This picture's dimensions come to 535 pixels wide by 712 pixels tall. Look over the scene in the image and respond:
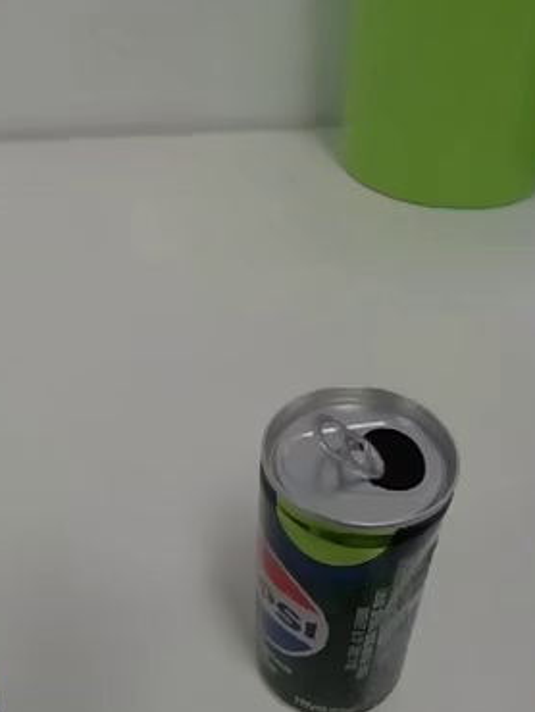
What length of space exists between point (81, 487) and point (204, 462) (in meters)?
0.054

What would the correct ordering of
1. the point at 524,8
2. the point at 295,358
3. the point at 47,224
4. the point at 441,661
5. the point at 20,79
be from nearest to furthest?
the point at 441,661, the point at 295,358, the point at 524,8, the point at 47,224, the point at 20,79

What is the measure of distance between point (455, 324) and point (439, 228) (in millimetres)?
110

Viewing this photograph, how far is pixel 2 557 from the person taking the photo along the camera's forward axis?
0.953ft

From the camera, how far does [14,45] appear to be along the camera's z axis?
569mm

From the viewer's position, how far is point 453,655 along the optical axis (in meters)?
0.259

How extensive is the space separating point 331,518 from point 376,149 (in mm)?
407

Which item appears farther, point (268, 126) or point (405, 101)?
point (268, 126)

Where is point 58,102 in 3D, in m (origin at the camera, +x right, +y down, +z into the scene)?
(-0.155, -0.186, 0.596)

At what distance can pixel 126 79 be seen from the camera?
0.595 metres

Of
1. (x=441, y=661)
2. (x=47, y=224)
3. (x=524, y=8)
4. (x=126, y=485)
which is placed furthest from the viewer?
(x=47, y=224)

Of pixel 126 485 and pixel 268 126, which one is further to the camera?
pixel 268 126

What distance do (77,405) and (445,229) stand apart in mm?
275

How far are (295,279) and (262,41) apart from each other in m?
0.233

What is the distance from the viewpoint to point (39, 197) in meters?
0.532

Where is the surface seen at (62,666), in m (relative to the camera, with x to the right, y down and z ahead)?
(-0.072, 0.108, 0.252)

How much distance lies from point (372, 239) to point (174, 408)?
20.2 cm

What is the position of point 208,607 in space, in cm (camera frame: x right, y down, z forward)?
(-2.2, 9.4, 27.4)

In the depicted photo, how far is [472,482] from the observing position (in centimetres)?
32.8

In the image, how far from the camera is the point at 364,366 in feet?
1.289

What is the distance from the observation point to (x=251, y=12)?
58.5 centimetres

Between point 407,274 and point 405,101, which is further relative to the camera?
point 405,101

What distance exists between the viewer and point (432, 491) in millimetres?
191
